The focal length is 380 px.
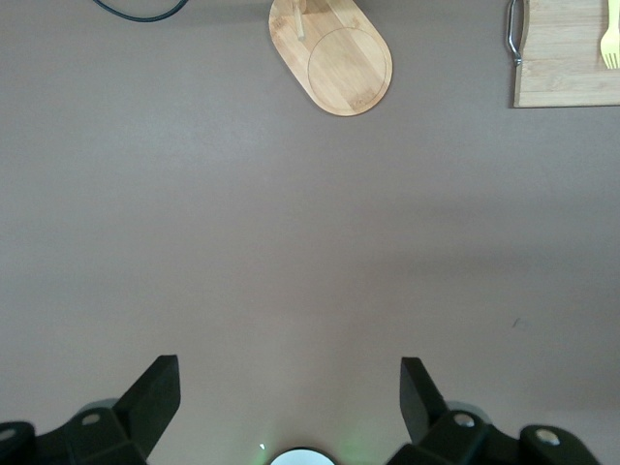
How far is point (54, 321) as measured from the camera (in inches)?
26.96

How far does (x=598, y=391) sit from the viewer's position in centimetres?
67.2

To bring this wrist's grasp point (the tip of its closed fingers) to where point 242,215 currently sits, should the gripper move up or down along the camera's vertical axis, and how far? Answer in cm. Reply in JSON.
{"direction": "up", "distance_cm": 9.8}

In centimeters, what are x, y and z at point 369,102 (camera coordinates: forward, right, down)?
(58.2, 8.8, -20.9)

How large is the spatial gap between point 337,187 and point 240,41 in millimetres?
274

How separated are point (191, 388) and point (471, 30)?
30.44 inches

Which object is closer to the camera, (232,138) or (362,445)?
(232,138)

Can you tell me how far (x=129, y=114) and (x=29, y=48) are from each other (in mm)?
183

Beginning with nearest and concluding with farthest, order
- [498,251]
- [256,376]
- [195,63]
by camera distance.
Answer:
[195,63] → [498,251] → [256,376]

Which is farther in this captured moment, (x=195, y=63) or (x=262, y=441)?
(x=262, y=441)

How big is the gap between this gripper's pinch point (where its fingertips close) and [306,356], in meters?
0.539

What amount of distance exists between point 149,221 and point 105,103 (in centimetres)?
20.3

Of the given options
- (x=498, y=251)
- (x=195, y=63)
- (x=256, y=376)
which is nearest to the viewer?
(x=195, y=63)

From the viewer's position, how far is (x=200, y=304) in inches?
26.31

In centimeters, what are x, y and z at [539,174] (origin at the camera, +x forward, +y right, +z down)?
(60.3, 36.6, -10.0)

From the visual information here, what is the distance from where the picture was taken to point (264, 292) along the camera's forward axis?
2.163 ft

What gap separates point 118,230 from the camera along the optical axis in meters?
0.647

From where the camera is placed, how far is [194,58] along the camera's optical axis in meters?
0.589

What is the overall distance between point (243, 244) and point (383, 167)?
0.267 m

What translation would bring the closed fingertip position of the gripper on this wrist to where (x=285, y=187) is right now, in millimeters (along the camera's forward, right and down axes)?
(459, -36, -144)

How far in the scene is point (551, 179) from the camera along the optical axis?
60.4 centimetres

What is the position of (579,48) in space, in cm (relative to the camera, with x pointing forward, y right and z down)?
(55.0, 39.3, -27.7)

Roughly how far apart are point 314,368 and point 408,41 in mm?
571

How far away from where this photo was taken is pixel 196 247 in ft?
2.126

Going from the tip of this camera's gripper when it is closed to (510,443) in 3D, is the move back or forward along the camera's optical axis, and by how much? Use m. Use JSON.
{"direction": "back", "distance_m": 0.062}

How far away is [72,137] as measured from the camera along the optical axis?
61.9 cm

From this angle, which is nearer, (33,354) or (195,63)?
(195,63)
